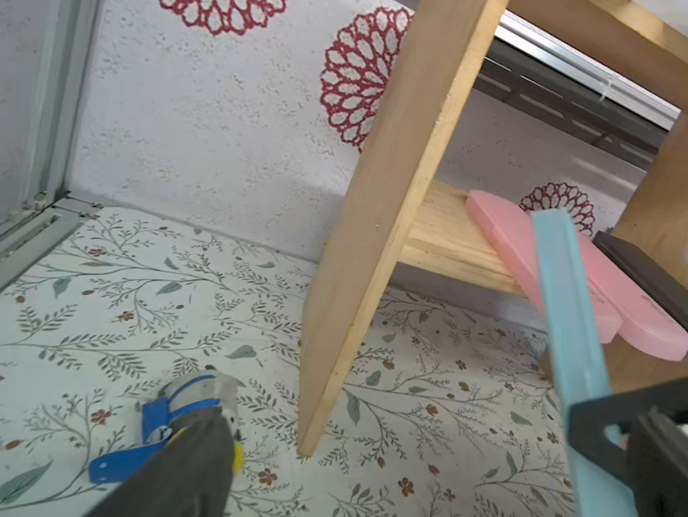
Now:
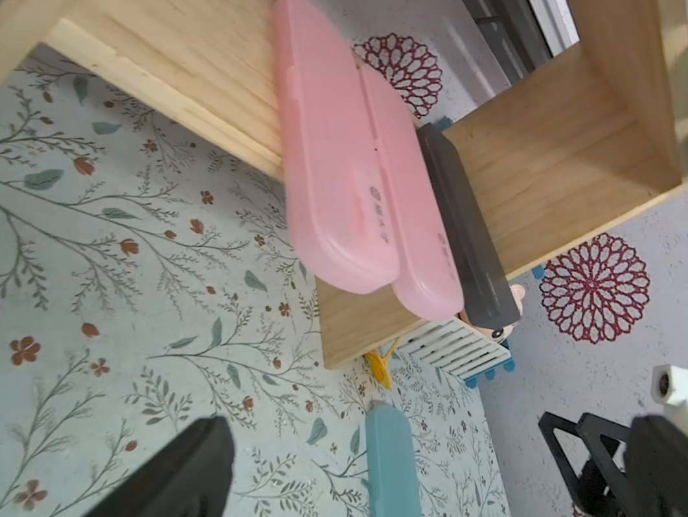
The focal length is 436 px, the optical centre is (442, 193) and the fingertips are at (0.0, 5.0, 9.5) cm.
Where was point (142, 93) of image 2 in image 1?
[440, 271]
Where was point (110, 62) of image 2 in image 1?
[424, 258]
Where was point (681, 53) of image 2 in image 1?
out of view
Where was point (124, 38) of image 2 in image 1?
[424, 245]
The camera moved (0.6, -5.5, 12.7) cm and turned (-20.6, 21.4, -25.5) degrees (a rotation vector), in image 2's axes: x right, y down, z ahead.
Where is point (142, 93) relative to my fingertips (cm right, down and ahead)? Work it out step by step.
Match in image 1: (440, 271)
Lens distortion: small
Without the rotation = (440, 271) rotated by (20.6, -21.4, 25.5) degrees = (272, 68)
Disparity in x = 272 − 142 = 130 px
Pixels from centre = 272 − 442 = -170 px
Depth = (focal length × move right − pixels from centre × move ahead) / disparity = (436 × 0.6 − (-170) × 12.7) / 130 = (261.6 − (-2159)) / 130 = 2420.6 / 130 = 18.6 cm
Right of the camera ≈ -12.7 cm
Down from the camera ≈ -4.0 cm
From the fingertips = (right, down, depth) − fingertips = (-12.7, -4.0, 18.6) − (0.0, 5.0, 9.5) = (-12.7, -9.0, 9.1) cm
If I closed now, would that point be between the fingertips? no
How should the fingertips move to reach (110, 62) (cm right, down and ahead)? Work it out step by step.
Match in image 1: (424, 258)
Lens distortion: small
Without the rotation = (424, 258) rotated by (20.6, -21.4, 25.5) degrees = (259, 46)
Disparity in x = 259 − 110 = 149 px
Pixels from centre = 259 − 442 = -183 px
Depth = (focal length × move right − pixels from centre × move ahead) / disparity = (436 × 0.6 − (-183) × 12.7) / 149 = (261.6 − (-2324.1)) / 149 = 2585.7 / 149 = 17.4 cm
Right of the camera ≈ -13.2 cm
Down from the camera ≈ -4.9 cm
From the fingertips = (right, down, depth) − fingertips = (-13.2, -4.9, 17.4) − (0.0, 5.0, 9.5) = (-13.2, -9.9, 7.9) cm
If I closed now, would that point be between the fingertips? no
